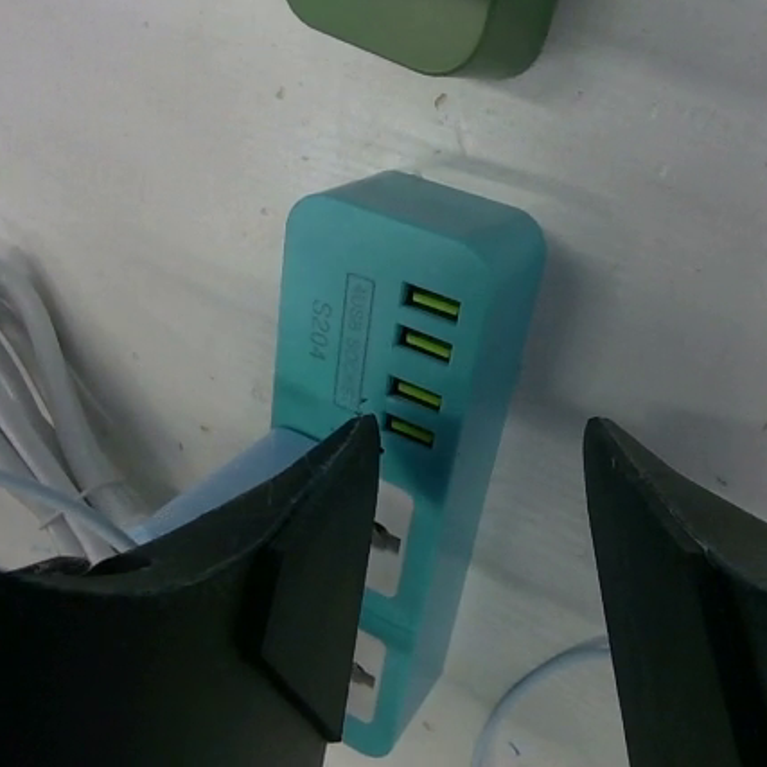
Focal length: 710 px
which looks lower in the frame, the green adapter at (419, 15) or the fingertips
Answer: The fingertips.
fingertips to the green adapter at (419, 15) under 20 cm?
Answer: Yes.
